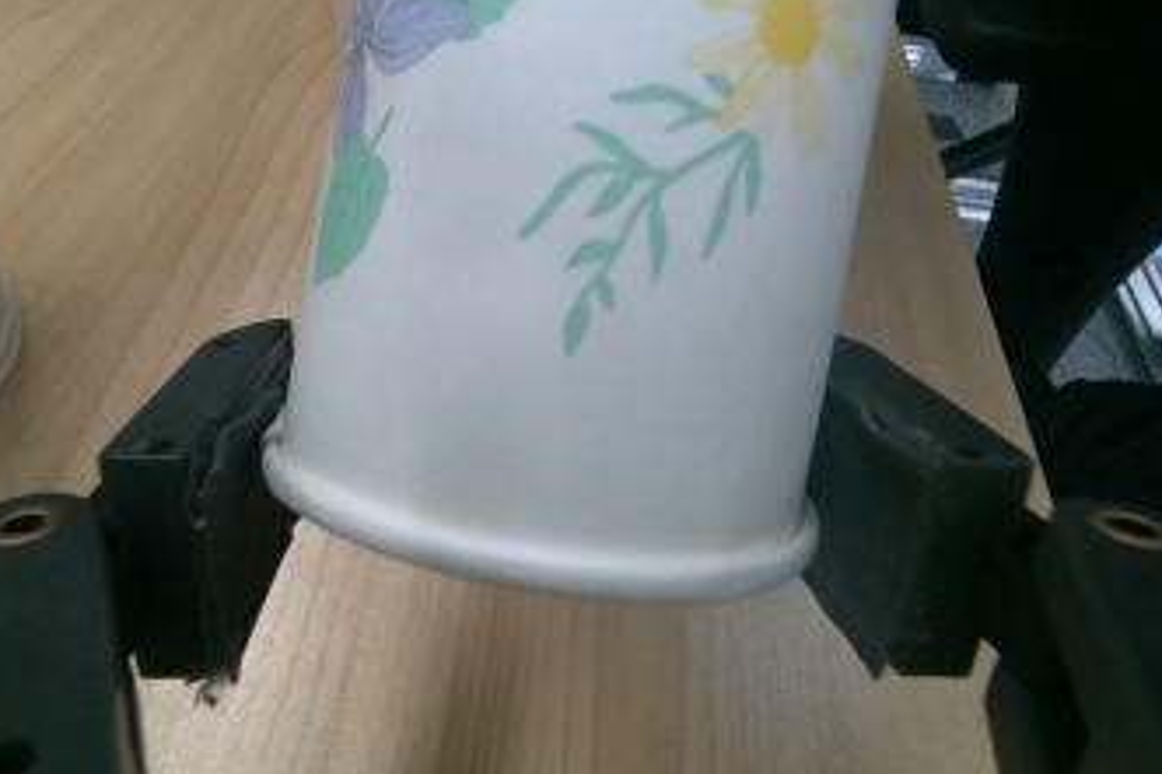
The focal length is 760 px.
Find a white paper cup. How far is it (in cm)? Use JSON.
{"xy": [547, 429], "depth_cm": 6.0}
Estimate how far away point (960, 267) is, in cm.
23.1
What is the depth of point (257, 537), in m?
0.08
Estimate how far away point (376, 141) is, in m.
0.06
